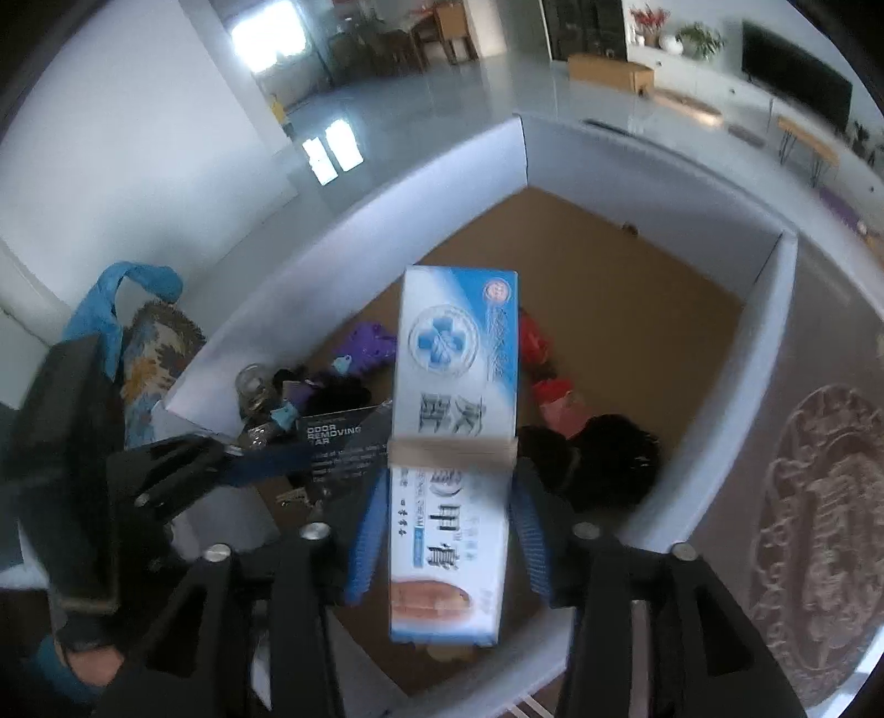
The span of the white-and-blue box at (452, 442) from edge to edge is 4.0 cm.
Relative to the camera, the white-and-blue box at (452, 442) sits at a depth of 10.8 cm.
